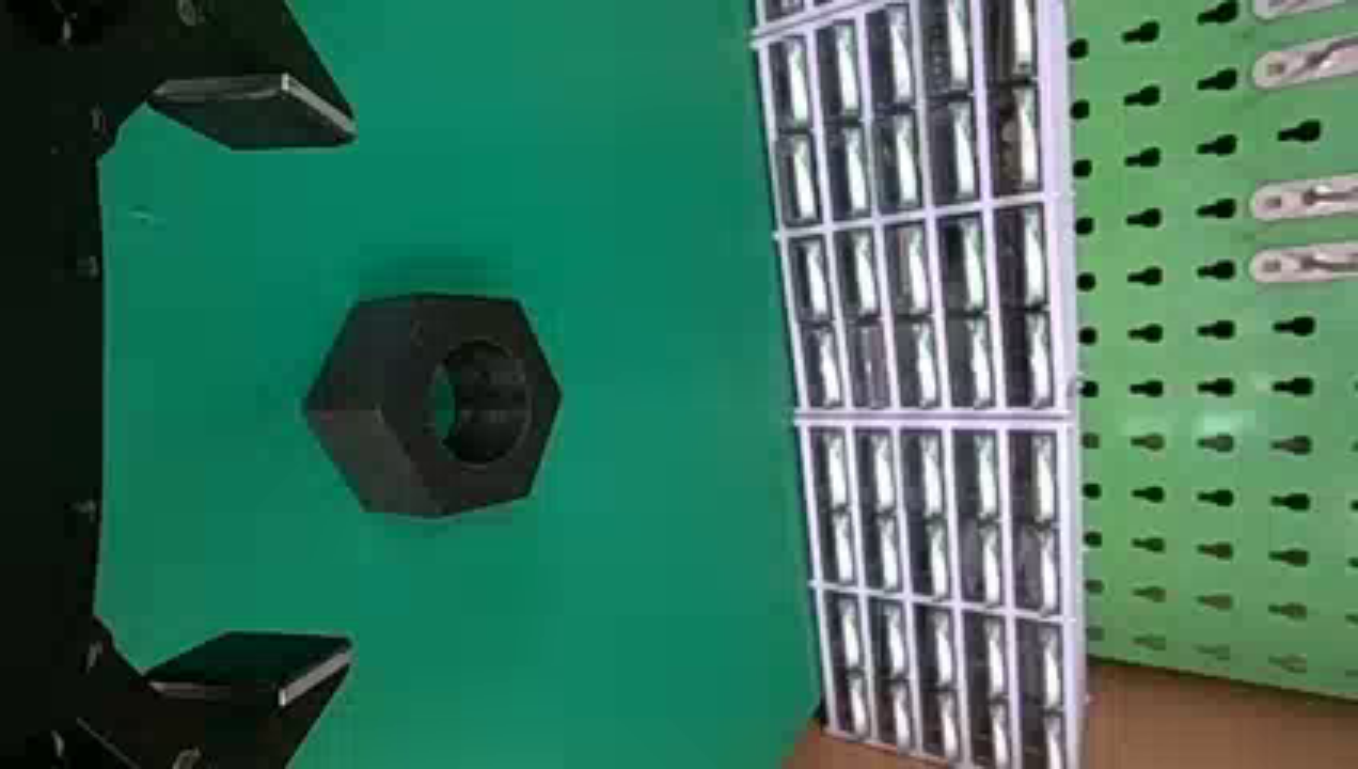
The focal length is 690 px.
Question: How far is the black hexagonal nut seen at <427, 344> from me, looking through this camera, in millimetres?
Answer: about 258 millimetres

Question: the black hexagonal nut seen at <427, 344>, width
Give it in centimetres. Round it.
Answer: about 10 centimetres

